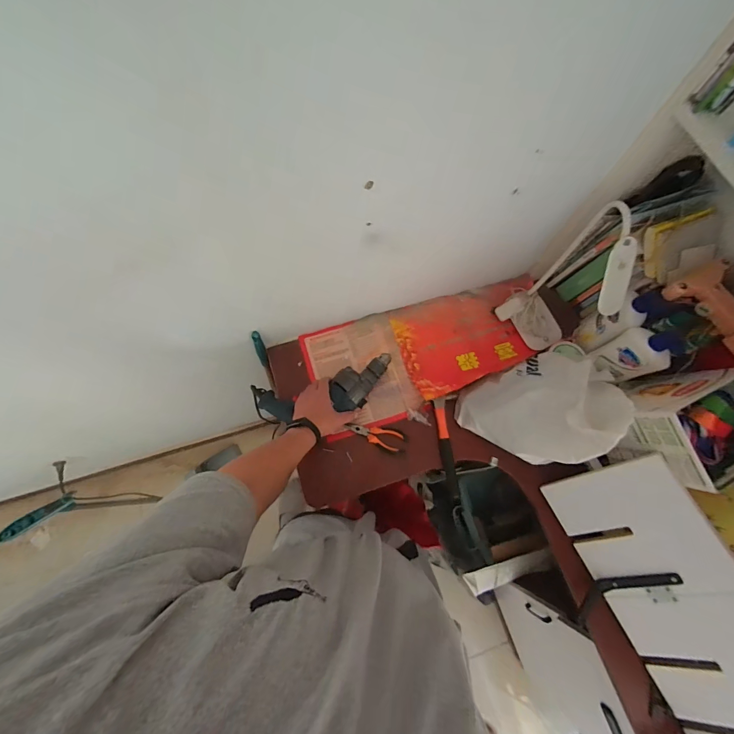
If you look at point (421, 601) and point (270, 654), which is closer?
point (270, 654)

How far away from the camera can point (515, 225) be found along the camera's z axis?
786mm

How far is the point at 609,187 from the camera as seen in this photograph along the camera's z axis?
67.3 centimetres

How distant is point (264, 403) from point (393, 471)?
1.111ft

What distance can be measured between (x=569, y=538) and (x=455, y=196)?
79.2 cm

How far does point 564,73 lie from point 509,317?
1.555 ft

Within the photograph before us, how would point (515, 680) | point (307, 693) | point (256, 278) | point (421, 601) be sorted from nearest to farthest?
point (307, 693) → point (421, 601) → point (256, 278) → point (515, 680)

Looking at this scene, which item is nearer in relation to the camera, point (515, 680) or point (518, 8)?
point (518, 8)

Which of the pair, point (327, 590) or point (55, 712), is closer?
point (55, 712)

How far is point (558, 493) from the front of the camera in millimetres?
755

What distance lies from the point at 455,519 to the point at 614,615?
58.6cm

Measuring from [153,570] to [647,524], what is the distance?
802mm

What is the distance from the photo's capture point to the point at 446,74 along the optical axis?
0.623 metres

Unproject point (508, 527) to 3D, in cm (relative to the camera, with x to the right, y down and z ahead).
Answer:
(44.6, 50.3, 107.3)

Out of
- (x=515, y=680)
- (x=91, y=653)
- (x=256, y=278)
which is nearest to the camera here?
(x=91, y=653)

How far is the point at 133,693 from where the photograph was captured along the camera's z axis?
175mm

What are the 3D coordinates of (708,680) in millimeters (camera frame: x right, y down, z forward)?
(603, 554, 603)

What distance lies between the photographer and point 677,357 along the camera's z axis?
692 millimetres

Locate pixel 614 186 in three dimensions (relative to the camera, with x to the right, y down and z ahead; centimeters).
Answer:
(48.7, -35.5, 67.2)

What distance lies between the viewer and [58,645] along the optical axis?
0.179m

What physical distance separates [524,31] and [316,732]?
905 millimetres

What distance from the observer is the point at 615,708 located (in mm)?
720

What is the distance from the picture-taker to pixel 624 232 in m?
0.622
